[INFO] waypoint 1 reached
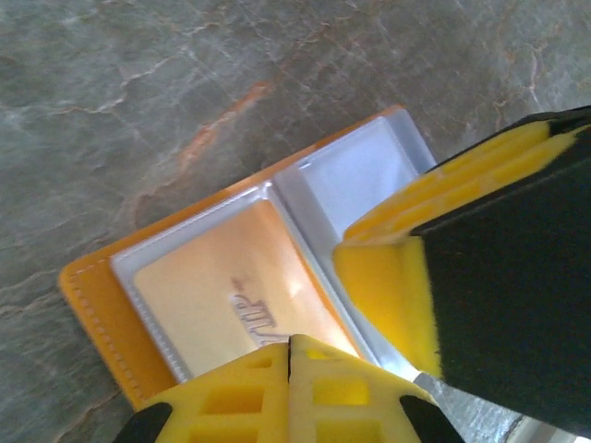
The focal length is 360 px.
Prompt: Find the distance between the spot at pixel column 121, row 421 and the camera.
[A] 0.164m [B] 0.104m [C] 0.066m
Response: [B] 0.104m

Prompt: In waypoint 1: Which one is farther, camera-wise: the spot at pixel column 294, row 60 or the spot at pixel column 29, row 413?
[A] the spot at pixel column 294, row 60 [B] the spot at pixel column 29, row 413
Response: [A] the spot at pixel column 294, row 60

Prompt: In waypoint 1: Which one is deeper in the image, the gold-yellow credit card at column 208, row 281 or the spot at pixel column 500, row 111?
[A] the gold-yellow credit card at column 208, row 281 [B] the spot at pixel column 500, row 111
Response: [B] the spot at pixel column 500, row 111

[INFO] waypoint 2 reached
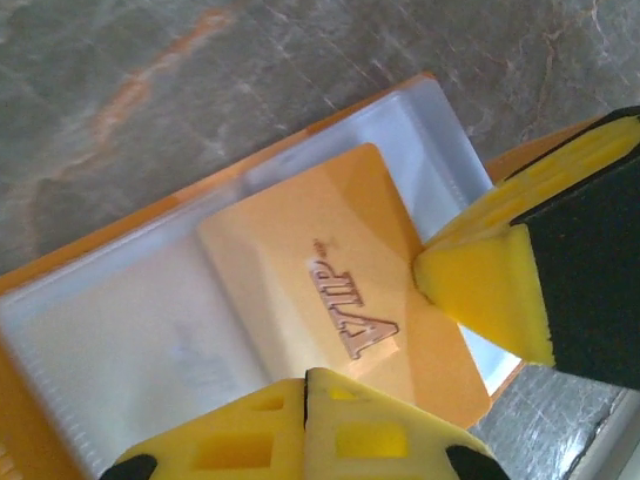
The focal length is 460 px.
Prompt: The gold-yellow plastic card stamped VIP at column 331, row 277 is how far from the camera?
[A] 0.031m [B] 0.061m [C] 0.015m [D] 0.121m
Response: [D] 0.121m

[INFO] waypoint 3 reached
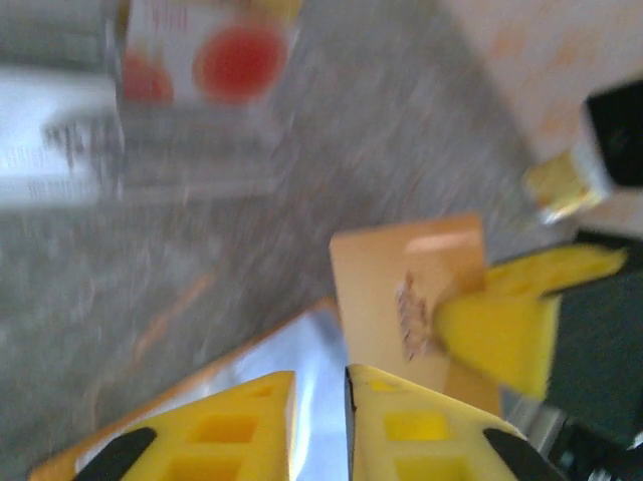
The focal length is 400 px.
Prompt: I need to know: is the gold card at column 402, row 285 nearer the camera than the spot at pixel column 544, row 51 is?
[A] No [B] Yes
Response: [B] Yes

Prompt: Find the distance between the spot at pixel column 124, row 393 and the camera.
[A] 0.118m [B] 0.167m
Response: [B] 0.167m

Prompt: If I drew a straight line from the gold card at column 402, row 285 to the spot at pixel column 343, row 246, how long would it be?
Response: 0.026m

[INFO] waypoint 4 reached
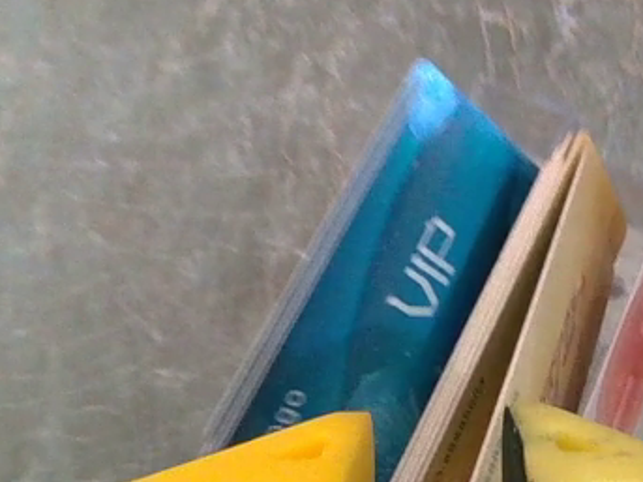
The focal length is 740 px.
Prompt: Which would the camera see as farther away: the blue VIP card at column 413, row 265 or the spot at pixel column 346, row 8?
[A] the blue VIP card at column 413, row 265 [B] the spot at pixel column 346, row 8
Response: [B] the spot at pixel column 346, row 8

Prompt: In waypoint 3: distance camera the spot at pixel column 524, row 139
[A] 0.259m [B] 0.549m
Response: [B] 0.549m

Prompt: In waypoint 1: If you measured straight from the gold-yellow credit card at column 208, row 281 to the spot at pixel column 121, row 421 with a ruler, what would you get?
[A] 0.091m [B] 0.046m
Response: [B] 0.046m

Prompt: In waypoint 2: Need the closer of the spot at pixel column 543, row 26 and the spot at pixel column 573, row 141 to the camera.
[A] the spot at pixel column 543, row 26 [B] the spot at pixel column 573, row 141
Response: [B] the spot at pixel column 573, row 141

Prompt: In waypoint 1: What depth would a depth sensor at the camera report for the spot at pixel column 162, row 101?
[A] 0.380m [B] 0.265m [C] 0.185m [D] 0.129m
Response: [D] 0.129m

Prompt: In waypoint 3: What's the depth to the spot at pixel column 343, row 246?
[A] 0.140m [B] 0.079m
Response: [A] 0.140m

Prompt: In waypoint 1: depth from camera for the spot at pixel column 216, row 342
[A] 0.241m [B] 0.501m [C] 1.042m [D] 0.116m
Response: [D] 0.116m

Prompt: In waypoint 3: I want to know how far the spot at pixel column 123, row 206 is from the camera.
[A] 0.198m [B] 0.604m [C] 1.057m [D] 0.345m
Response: [A] 0.198m

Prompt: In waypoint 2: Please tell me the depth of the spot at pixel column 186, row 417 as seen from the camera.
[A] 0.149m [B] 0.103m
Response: [B] 0.103m

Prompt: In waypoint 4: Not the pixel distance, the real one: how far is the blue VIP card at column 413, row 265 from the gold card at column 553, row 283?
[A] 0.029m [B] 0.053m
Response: [A] 0.029m

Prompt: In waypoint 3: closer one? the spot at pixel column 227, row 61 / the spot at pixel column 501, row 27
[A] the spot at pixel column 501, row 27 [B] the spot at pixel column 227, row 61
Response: [B] the spot at pixel column 227, row 61

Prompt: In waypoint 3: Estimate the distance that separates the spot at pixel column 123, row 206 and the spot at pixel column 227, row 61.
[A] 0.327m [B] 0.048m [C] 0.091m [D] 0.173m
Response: [C] 0.091m

